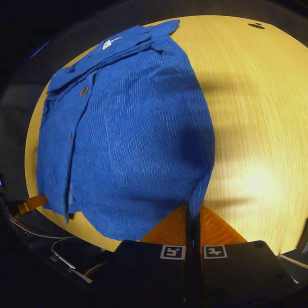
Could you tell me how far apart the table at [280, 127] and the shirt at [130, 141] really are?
about 7.1 in

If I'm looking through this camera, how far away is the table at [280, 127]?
about 4.2 in

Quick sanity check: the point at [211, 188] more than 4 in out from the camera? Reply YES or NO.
YES

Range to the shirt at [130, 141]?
about 6.3 in

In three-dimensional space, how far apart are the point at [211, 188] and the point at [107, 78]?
about 10.7 in

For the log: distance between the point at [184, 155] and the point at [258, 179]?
about 3.4 in

